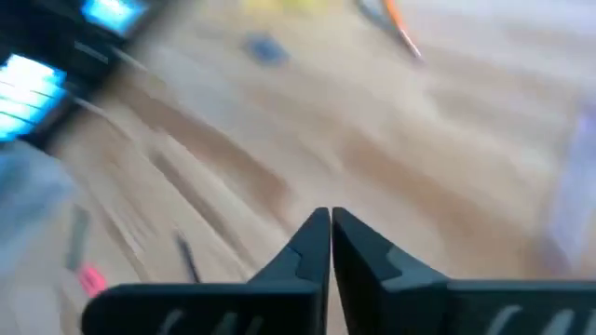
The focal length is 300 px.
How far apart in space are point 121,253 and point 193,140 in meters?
0.166

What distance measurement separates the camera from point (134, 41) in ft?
1.831

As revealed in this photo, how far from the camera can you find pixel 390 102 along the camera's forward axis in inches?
12.06

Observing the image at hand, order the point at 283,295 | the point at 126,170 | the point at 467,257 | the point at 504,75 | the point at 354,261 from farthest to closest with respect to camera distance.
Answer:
the point at 126,170 > the point at 504,75 > the point at 467,257 > the point at 354,261 > the point at 283,295

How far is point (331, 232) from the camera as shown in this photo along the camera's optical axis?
0.089m

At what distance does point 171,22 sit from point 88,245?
1.369 ft

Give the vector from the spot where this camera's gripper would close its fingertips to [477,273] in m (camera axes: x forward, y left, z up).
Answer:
(0.108, -0.115, -0.058)

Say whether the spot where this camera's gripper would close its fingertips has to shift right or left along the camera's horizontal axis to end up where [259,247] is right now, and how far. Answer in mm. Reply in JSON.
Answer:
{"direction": "left", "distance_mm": 55}

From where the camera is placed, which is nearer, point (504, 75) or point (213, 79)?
point (504, 75)

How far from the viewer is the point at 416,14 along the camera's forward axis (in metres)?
0.341

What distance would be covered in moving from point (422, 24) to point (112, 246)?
1.505 feet

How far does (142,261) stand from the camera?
351 millimetres

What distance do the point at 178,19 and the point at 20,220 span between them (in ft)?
1.364

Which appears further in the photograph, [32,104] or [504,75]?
[32,104]

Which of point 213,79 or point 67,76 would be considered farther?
point 67,76

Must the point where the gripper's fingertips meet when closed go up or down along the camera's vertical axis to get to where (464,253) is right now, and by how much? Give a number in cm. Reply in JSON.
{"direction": "down", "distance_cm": 4.6}

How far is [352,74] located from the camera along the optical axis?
0.341 metres

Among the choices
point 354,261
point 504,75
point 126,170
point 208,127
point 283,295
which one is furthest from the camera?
point 126,170

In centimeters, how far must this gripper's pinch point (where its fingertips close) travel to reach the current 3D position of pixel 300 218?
18.7

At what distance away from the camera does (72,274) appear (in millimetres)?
388

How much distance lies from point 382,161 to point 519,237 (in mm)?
120

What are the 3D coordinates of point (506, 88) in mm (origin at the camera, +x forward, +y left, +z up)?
(265, -179, 70)

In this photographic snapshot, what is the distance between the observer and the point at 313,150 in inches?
12.60

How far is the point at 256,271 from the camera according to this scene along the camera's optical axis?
0.944 ft

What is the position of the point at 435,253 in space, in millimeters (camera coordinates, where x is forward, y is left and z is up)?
(233, -102, -67)

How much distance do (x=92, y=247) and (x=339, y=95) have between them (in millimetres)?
374

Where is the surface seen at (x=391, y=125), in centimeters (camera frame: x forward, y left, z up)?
(29.5, -8.5, 4.2)
